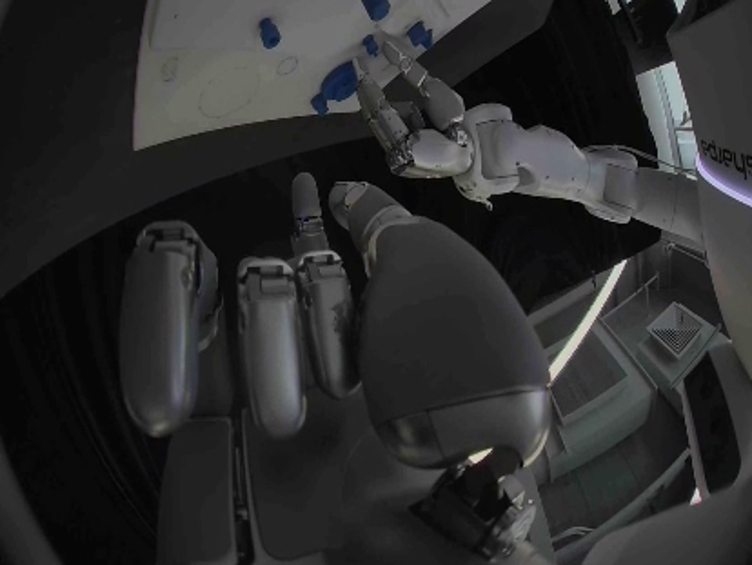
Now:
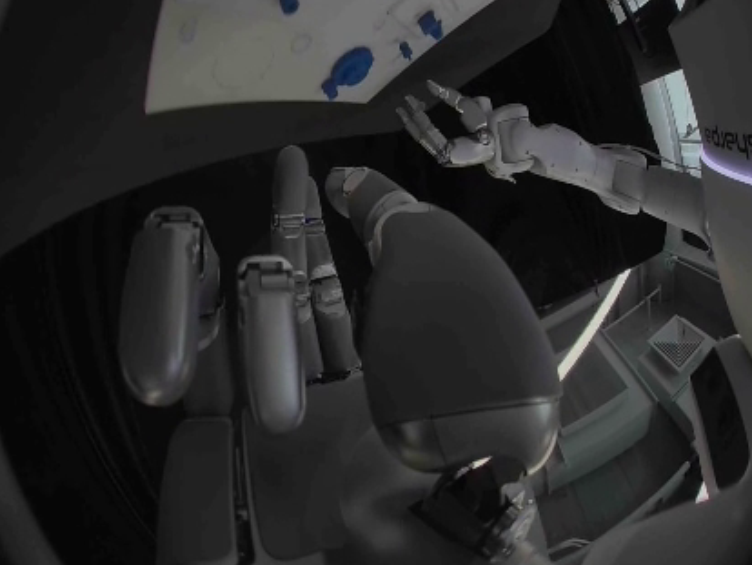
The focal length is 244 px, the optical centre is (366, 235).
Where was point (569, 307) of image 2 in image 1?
[567, 297]
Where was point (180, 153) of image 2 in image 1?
[172, 180]
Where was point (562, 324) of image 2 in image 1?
[560, 313]
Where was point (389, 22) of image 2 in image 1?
[377, 36]
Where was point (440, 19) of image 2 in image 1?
[430, 28]
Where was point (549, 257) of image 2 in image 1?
[546, 249]
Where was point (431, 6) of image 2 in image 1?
[420, 16]
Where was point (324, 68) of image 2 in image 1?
[312, 85]
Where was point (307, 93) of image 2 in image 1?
[297, 110]
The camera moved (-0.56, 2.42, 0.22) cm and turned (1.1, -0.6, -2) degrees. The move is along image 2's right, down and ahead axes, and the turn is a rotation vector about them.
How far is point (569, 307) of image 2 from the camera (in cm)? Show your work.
In image 1: (567, 297)
Lens distortion: too large to triangulate
Estimated depth ≈ 219.6 cm
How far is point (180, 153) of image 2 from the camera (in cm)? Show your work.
In image 1: (172, 180)
Lens distortion: too large to triangulate
Estimated depth ≈ 25.7 cm
